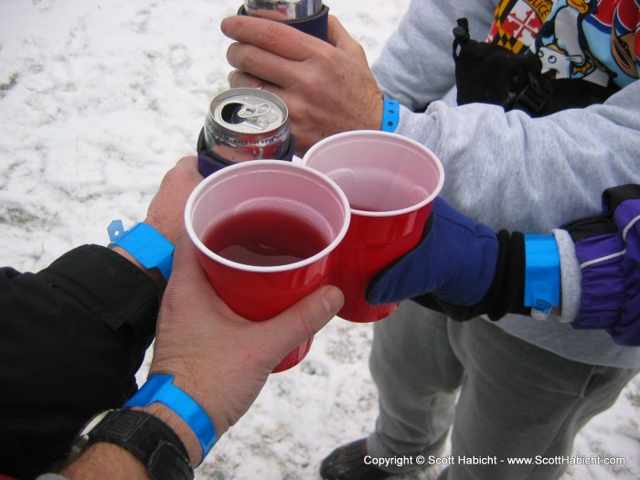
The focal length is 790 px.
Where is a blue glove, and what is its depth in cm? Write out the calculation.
Location: (442, 262)
Endpoints: (367, 299), (496, 236)
Apparent size = √((496 - 367)² + (299 - 236)²) = 144 px
Actual size ≈ 11.1 cm
Depth = focal length × actual size / apparent size = 790 × 11.1 / 144 = 60.9 cm
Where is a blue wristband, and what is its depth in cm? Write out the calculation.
Location: (177, 406)
Endpoints: (145, 383), (217, 438)
Apparent size = √((217 - 145)² + (438 - 383)²) = 91 px
Actual size ≈ 5.9 cm
Depth = focal length × actual size / apparent size = 790 × 5.9 / 91 = 51.2 cm
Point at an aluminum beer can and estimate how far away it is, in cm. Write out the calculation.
Location: (247, 125)
Endpoints: (205, 123), (290, 127)
Apparent size = √((290 - 205)² + (127 - 123)²) = 85 px
Actual size ≈ 6.0 cm
Depth = focal length × actual size / apparent size = 790 × 6.0 / 85 = 55.8 cm
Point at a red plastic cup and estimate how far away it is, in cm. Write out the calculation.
Location: (267, 237)
Endpoints: (258, 160), (282, 370)
Apparent size = √((282 - 258)² + (370 - 160)²) = 211 px
Actual size ≈ 14.1 cm
Depth = focal length × actual size / apparent size = 790 × 14.1 / 211 = 52.8 cm
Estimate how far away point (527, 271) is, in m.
0.624
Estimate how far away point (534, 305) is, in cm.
62.6
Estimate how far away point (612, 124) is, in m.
0.611
